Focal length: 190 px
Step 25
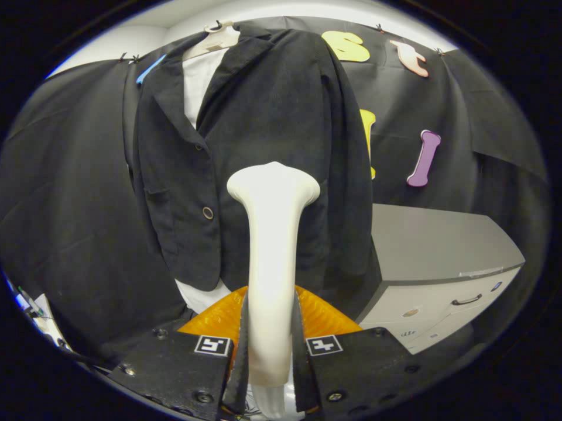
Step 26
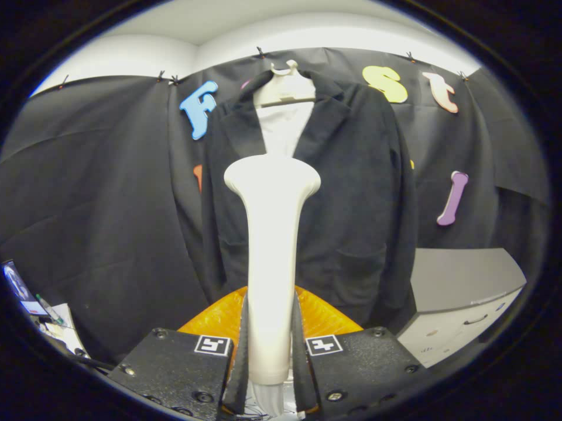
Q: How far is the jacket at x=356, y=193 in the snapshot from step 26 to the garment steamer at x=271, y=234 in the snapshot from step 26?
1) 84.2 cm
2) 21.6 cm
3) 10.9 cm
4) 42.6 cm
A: 2
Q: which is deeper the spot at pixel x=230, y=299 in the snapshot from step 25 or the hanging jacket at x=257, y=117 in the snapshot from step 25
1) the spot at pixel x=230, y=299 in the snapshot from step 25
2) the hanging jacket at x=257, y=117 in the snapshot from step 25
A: 2
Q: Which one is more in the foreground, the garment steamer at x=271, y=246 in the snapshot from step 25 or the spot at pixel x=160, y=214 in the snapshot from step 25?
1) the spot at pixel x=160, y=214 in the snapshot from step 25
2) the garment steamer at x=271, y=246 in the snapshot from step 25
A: 2
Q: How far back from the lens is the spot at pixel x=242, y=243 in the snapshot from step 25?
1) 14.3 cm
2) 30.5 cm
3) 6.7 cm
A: 2
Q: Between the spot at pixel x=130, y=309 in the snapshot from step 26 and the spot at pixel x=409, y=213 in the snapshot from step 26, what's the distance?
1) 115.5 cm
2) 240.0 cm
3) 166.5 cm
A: 1
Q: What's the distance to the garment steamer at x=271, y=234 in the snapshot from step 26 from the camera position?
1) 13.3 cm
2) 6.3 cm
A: 1
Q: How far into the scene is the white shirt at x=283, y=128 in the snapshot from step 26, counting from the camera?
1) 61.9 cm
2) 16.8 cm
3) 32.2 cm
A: 3
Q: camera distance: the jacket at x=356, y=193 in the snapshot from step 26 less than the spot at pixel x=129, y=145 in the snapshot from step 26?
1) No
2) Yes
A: 2
